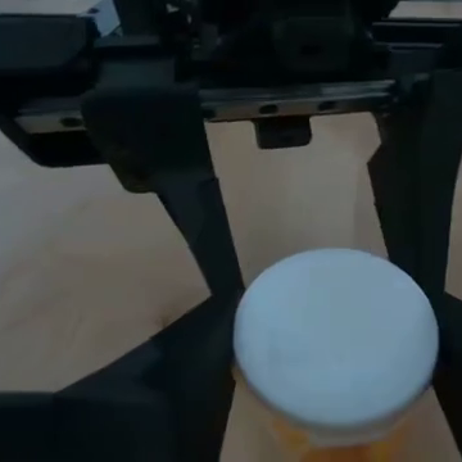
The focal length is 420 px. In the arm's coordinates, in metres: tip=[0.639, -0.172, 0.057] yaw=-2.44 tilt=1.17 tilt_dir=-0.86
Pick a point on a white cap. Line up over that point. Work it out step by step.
White cap: at (250, 326)
Spot straight below the gripper: (330, 307)
Gap right in the image ≈ -0.018 m
Gap up in the image ≈ -0.015 m
Image right, in the arm's axes = (cos(yaw), sin(yaw)) = (cos(-2.44), sin(-2.44)) = (-0.764, -0.645)
Image up, in the arm's axes = (-sin(yaw), cos(yaw)) = (0.645, -0.764)
Move = gap right × image right + gap up × image up = -0.018 × (-0.764, -0.645) + (-0.015) × (0.645, -0.764) = (0.004, 0.023) m
Goal = tip + move = (0.639, -0.172) + (0.004, 0.023) = (0.643, -0.149) m
Distance to move = √(0.004² + 0.023²) = 0.023 m
Lined up before moving (within 0.02 m)? 0.023 ≥ 0.02, so no
